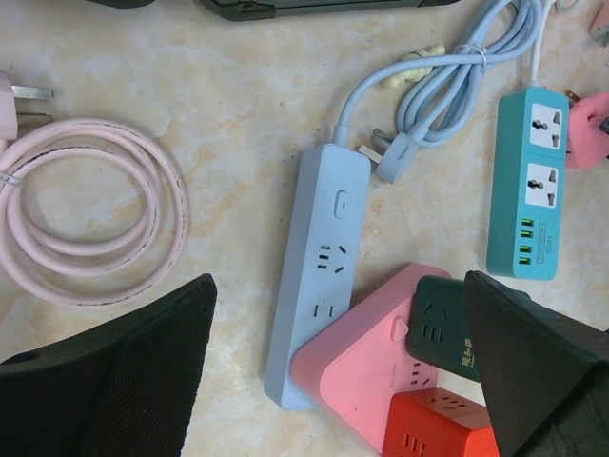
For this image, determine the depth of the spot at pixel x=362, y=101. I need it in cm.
31.0

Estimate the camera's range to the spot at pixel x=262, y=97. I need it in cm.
29.1

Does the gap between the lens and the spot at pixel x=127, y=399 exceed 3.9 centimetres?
yes

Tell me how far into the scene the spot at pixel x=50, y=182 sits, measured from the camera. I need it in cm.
25.7

